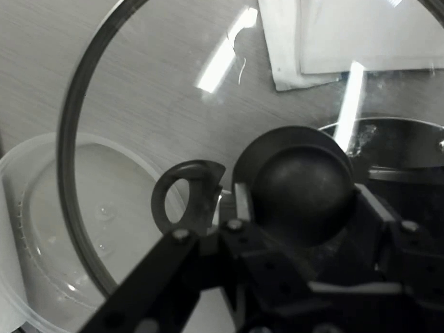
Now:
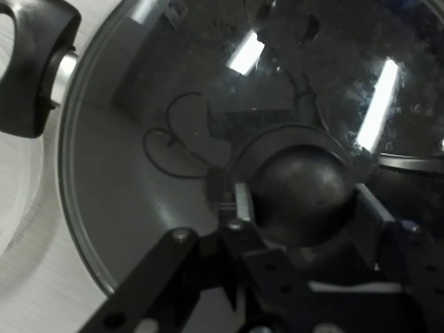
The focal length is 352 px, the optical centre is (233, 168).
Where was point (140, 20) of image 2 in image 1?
hidden
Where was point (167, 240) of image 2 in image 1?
on the gripper
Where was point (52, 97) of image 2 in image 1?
[214, 221]
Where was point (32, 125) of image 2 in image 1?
hidden
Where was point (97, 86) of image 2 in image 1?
hidden
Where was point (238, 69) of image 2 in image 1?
hidden
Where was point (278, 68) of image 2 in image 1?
hidden
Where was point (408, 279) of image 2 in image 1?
on the gripper
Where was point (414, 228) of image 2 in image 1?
on the gripper
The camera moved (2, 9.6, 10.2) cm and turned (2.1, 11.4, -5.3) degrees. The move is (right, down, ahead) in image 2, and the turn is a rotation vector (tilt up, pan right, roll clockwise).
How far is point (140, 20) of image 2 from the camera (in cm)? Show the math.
Same point in image 1: hidden, so can't triangulate
Depth ≈ 19.1 cm
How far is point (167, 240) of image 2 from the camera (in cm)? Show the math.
Same point in image 1: it moves with the camera, so can't triangulate
Depth ≈ 11.4 cm
